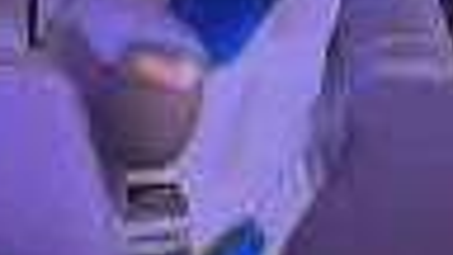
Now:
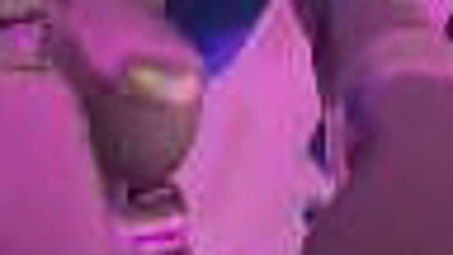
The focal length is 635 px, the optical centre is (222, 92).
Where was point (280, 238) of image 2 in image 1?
[289, 197]
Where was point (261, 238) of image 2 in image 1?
[271, 199]
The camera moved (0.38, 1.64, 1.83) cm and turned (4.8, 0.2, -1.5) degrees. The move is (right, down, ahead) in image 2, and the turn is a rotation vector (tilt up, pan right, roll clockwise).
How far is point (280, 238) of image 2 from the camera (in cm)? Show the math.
Match in image 1: (289, 197)
Lens distortion: too large to triangulate
Depth by eye ≈ 33.1 cm
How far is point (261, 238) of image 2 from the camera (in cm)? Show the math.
Match in image 1: (271, 199)
Lens distortion: too large to triangulate
Depth by eye ≈ 31.5 cm
